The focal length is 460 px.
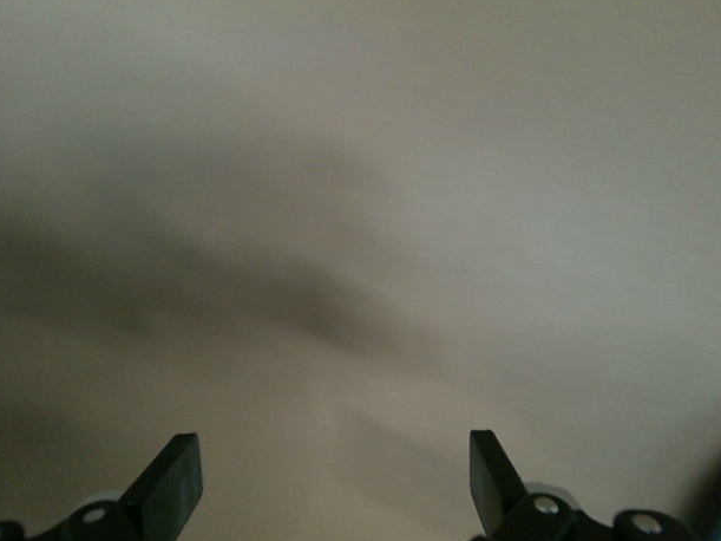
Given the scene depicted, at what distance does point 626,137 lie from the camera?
22.3cm

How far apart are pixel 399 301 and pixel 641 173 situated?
138mm

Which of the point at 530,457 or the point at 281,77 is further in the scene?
the point at 530,457

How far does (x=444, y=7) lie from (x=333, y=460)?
23.9 centimetres

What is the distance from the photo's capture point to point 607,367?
0.242 meters

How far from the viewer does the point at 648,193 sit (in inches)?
8.96

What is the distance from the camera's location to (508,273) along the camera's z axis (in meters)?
0.235

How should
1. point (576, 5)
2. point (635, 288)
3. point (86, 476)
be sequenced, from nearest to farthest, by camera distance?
point (576, 5)
point (635, 288)
point (86, 476)

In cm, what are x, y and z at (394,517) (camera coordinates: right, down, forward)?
(1.9, 14.1, 25.8)

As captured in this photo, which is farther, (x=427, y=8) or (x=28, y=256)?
(x=28, y=256)

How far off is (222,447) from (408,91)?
0.697ft

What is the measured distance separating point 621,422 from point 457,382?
94 millimetres

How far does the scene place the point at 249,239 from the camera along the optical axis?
9.22 inches

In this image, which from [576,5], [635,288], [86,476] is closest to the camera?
[576,5]

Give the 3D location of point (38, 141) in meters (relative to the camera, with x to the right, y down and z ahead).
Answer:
(-0.161, -0.065, 0.228)

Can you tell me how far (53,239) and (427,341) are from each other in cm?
20.2

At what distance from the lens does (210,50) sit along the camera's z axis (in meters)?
0.220

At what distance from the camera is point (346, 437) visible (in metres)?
0.251

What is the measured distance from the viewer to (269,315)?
24.0 cm

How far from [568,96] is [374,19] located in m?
0.101

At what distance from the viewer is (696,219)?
0.229m

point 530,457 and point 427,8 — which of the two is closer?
point 427,8

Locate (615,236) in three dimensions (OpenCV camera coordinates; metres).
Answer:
(0.131, -0.017, 0.231)
